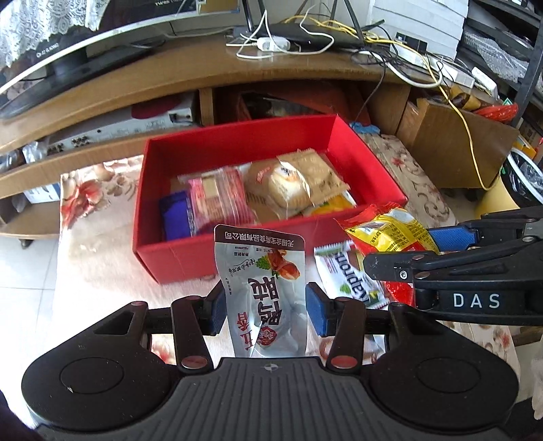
Query: Pixel (166,191) is how far from the camera, in millimeters? No need to be exact. Digits only.
Result: 329
Query: What is the distance between the camera and pixel (325,103), in millimeters? No need to be exact. Digits only.
Result: 446
Query: Estimate how far from the lens pixel (413,178) is. Answer in millimeters. No need to be exact. Digits only.
Result: 367
Query: Say the depth of pixel (150,68). Answer in millimeters. No need to be exact. Digits only.
Result: 343
Query: What's the as-the-crow-flies distance from pixel (166,191) to pixel (413,178), in millimeters? No need to be exact. Digits only.
Result: 383
